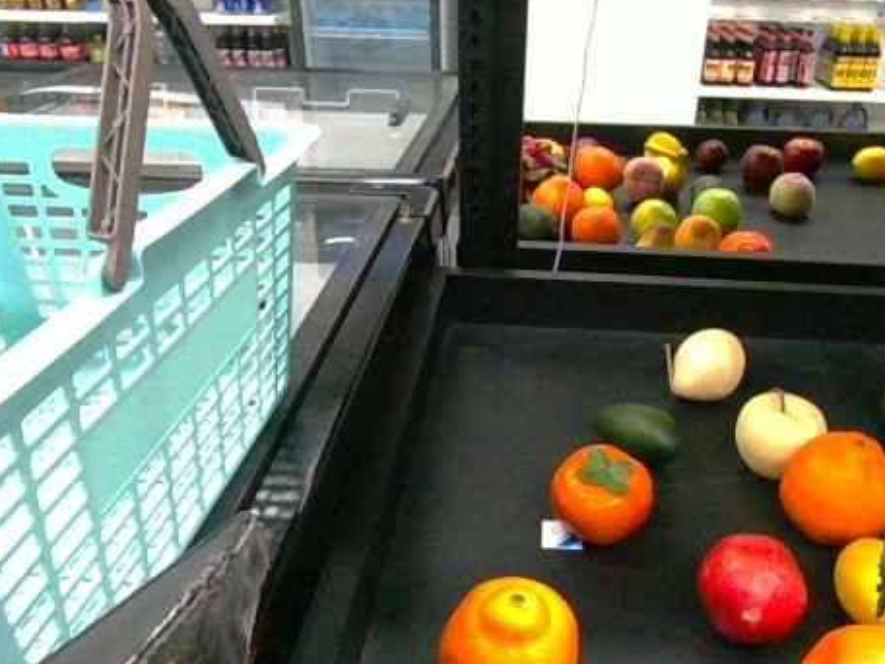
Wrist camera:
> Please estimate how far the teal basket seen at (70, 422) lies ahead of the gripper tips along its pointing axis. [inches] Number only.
6.5
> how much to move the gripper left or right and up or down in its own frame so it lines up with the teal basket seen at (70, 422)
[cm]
left by 17.0, then down by 8.7
